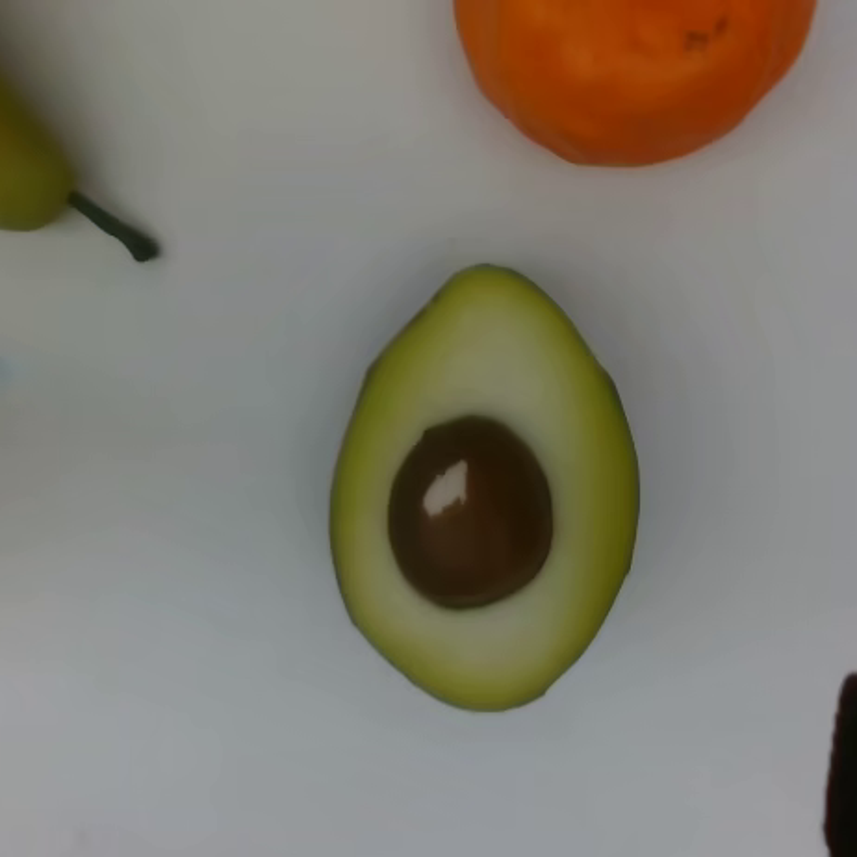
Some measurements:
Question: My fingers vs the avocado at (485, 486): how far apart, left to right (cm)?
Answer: Right 2.2 cm.

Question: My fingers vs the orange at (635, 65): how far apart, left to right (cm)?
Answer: Right 5.0 cm.

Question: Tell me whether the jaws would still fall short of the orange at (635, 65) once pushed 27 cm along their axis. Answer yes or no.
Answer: No.

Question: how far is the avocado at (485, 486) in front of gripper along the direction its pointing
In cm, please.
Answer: About 10.8 cm.

